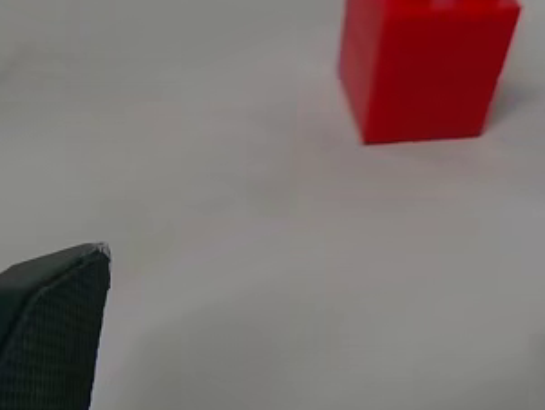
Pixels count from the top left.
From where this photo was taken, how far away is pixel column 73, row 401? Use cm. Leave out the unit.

8.4

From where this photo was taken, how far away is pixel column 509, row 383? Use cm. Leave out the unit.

11.2

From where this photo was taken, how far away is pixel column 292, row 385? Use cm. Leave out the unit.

11.4

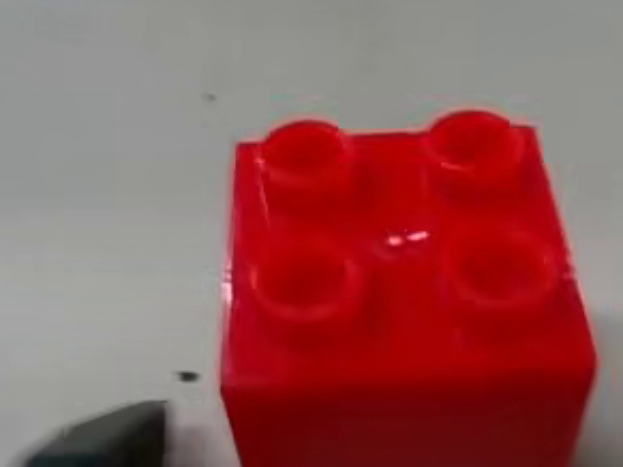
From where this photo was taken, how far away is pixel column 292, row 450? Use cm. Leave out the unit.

7.5

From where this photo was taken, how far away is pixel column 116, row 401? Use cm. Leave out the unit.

10.5

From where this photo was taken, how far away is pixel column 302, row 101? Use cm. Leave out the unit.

14.5

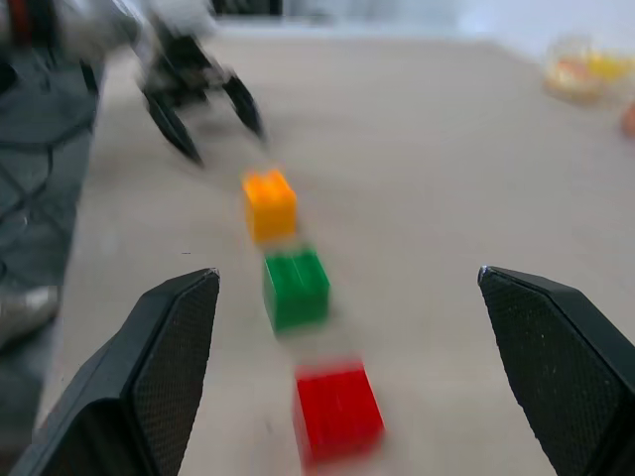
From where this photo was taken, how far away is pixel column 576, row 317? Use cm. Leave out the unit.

6.9

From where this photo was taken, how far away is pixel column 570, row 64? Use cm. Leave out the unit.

63.4

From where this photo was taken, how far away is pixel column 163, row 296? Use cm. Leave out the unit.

7.5

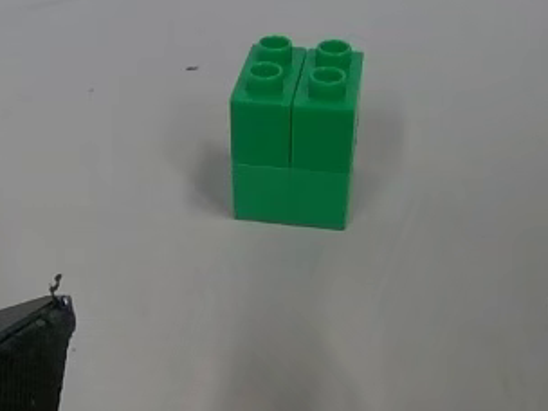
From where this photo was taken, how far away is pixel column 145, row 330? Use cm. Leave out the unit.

17.0

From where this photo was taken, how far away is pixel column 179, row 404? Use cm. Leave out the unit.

15.1

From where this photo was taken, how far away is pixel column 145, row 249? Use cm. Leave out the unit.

19.4

